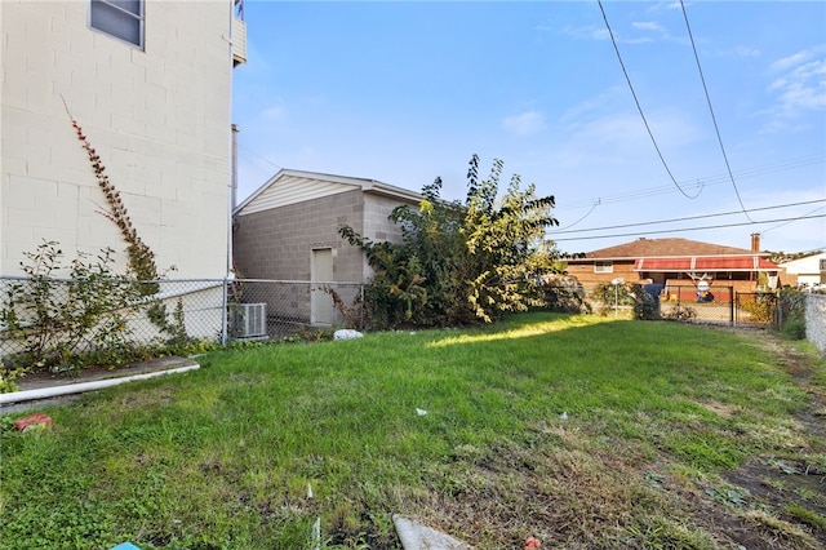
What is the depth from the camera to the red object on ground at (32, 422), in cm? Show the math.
Edges: (14, 425), (51, 418)
Real span across the line of sight ~ 27.9 cm
Apparent span = sqrt((51 - 14)**2 + (425 - 418)**2) = 38 px
Focal length ~ 370 px
Distance = focal length * real span / apparent span = 370 * 27.9 / 38 = 271.7 cm
